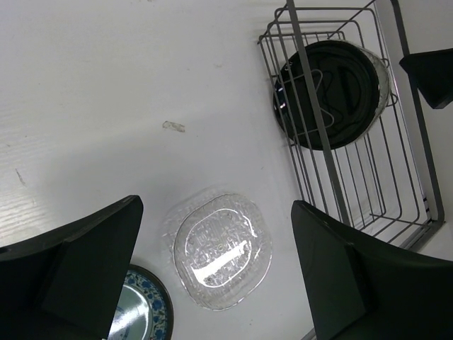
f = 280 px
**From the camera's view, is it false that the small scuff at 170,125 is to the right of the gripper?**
yes

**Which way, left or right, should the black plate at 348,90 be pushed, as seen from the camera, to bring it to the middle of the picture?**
left

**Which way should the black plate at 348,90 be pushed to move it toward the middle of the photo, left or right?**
left

